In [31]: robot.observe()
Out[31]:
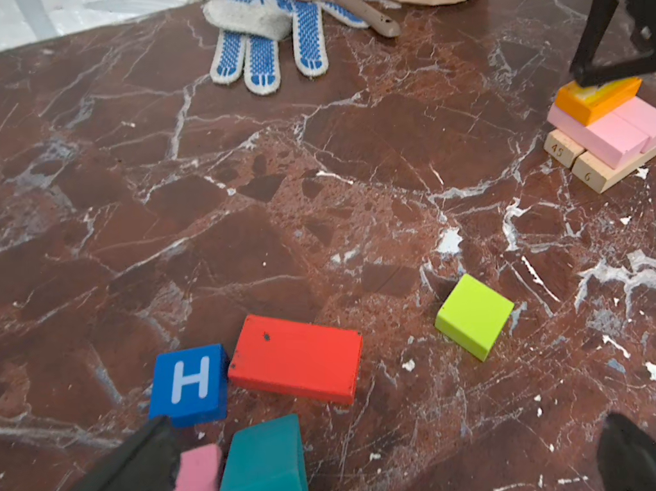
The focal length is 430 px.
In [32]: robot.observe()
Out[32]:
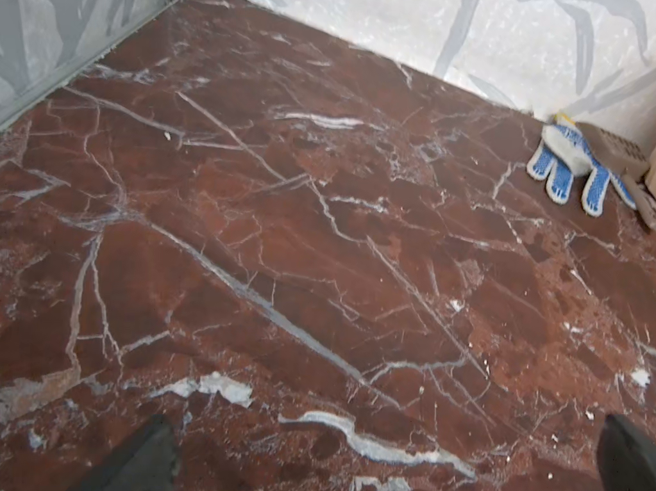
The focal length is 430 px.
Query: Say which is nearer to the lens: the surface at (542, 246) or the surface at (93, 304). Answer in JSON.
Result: {"answer": "surface at (93, 304)"}
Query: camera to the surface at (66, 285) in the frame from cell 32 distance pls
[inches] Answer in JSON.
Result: {"answer_in": 11.6}
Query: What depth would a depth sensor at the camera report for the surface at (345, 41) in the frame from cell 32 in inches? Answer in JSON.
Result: {"answer_in": 22.7}
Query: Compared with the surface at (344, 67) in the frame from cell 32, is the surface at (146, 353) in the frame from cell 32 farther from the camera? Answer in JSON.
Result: {"answer": false}
